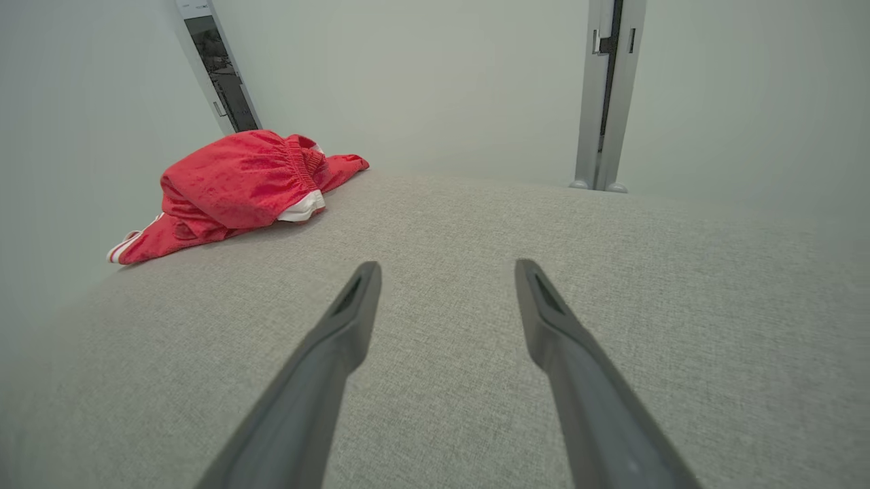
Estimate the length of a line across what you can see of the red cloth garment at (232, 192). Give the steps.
Actual size ≈ 11.0 cm
Edges: (220, 140), (243, 233)
Size in pixels = √((243 − 220)² + (233 − 140)²) = 96 px
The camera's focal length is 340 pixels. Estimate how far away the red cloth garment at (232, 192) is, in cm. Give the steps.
Depth = focal length × actual size / size in pixels = 340 × 11.0 / 96 = 39.0 cm
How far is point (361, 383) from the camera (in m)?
0.212
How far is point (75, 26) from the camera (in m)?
0.567
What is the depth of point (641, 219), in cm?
31.5
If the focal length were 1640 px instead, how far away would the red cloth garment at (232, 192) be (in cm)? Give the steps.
Depth = focal length × actual size / size in pixels = 1640 × 11.0 / 96 = 187.9 cm
